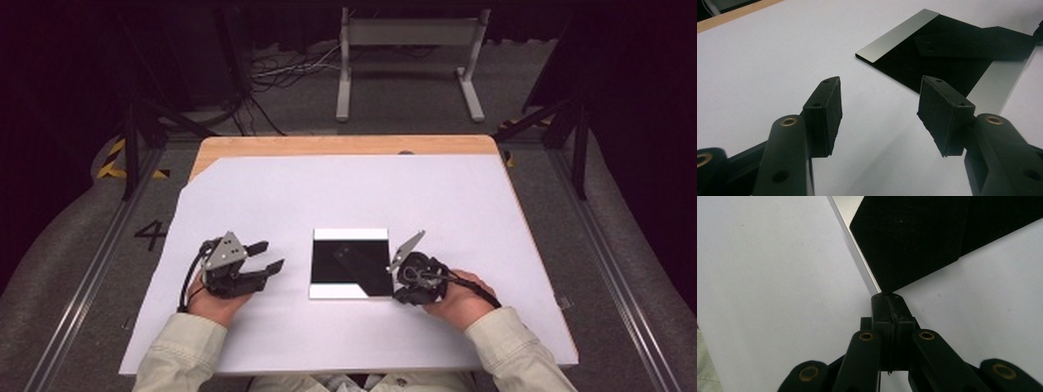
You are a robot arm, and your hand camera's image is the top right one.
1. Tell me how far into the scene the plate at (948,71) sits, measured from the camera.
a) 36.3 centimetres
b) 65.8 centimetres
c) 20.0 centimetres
c) 20.0 centimetres
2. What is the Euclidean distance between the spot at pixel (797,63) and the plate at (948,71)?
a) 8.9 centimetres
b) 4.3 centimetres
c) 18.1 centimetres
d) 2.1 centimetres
c) 18.1 centimetres
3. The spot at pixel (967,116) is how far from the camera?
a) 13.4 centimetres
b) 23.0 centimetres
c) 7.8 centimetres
c) 7.8 centimetres
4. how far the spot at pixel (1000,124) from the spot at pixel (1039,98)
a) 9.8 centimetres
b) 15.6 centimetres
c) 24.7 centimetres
b) 15.6 centimetres
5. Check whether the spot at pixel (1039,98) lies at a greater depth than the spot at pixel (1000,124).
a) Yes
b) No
a) Yes
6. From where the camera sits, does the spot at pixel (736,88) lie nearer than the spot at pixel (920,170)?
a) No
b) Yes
a) No
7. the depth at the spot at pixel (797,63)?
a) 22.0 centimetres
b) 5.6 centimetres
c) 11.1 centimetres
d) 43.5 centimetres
a) 22.0 centimetres
